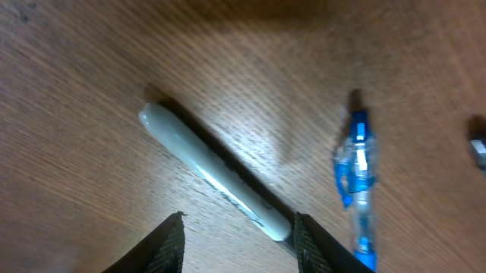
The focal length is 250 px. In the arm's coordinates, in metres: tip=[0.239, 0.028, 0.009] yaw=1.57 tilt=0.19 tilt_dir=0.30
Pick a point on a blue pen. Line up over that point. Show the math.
Blue pen: pixel (355, 155)
Going straight down, the gripper lands at: (239, 201)
Error right in the image ≈ 0.044 m
Error up in the image ≈ 0.023 m
Image right, in the arm's axes = (cos(yaw), sin(yaw)) = (cos(1.57), sin(1.57)) = (0.001, 1.000)
Image up, in the arm's axes = (-sin(yaw), cos(yaw)) = (-1.000, 0.001)
Move = error right × image right + error up × image up = 0.044 × (0.001, 1.000) + 0.023 × (-1.000, 0.001) = (-0.023, 0.044) m
Goal = tip + move = (0.239, 0.028) + (-0.023, 0.044) = (0.216, 0.072) m
Length of the move = √((-0.023)² + 0.044²) = 0.050 m
Already lined up (within 0.02 m)? 0.050 ≥ 0.02, so no
